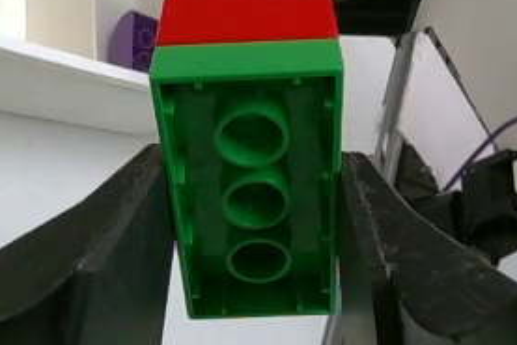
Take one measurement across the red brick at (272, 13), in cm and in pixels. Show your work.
True size ≈ 3.1 cm
Edges: (162, 18), (333, 11)
Size in the image = √((333 − 162)² + (18 − 11)²) = 171 px
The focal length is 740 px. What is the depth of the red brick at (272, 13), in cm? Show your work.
Distance from the camera = focal length × true size ÷ size in the image = 740 × 3.1 ÷ 171 = 13.4 cm
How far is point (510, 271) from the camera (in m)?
0.980
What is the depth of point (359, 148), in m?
0.745
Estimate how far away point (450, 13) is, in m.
0.942
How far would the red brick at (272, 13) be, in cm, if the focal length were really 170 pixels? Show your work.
Distance from the camera = focal length × true size ÷ size in the image = 170 × 3.1 ÷ 171 = 3.1 cm
